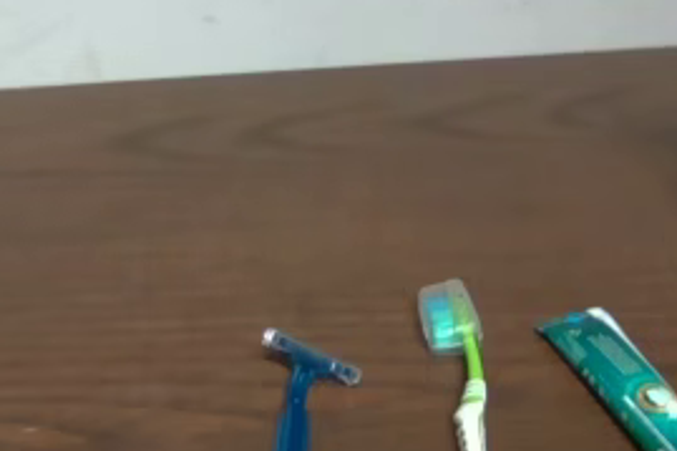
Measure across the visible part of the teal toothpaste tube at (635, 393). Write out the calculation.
Actual size ≈ 2.5 cm
Opposite edges: (610, 415), (658, 374)
Apparent size = √((658 − 610)² + (415 − 374)²) = 63 px
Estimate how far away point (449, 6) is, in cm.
60.1
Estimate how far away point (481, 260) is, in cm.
41.6
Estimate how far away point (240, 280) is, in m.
0.407
